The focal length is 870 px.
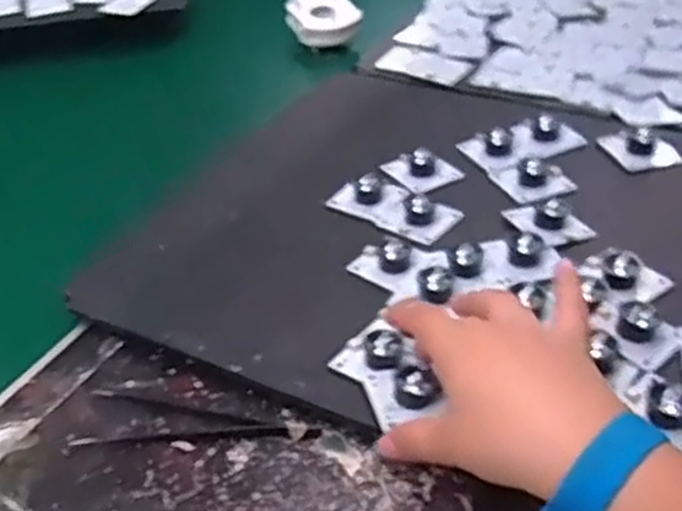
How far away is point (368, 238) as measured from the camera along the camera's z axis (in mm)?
584

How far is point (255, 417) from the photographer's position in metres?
0.478

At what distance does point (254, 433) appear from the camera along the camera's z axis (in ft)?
1.541

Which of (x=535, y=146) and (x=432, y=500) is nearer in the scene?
(x=432, y=500)

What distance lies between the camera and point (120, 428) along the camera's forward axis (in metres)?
0.474

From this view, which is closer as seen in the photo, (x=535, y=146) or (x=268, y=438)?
(x=268, y=438)

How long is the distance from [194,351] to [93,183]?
0.332 metres

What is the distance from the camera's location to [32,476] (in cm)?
45.0

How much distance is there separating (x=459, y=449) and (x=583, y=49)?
52.9 cm

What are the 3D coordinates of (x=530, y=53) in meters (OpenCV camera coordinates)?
(0.167, -0.182, 0.815)

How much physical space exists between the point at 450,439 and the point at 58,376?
245 millimetres

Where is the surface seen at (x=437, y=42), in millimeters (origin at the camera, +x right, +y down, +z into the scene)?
(87, -200, 841)

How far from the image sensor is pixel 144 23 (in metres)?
0.865

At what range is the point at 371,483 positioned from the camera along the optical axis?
0.443 metres

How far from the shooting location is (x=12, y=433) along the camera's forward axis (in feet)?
1.553

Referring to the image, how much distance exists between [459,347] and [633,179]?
29.9cm

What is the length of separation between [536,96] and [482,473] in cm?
43.9

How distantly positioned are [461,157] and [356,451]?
291 millimetres

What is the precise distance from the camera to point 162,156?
0.758 m

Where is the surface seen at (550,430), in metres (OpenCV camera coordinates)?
(0.084, 0.072, 0.368)
